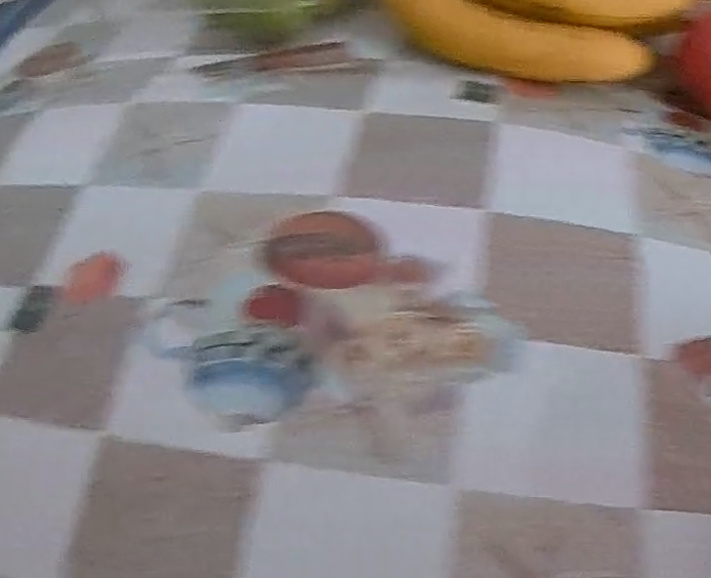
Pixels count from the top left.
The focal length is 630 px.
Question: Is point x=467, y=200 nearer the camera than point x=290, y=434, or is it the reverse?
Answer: Point x=290, y=434

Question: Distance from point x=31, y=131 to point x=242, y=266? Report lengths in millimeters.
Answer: 187 mm

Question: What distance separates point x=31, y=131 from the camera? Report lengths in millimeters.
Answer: 333 mm

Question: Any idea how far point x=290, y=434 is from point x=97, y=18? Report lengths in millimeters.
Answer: 382 mm

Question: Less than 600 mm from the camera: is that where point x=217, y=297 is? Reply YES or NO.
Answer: YES

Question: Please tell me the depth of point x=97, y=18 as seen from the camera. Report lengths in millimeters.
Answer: 427 mm

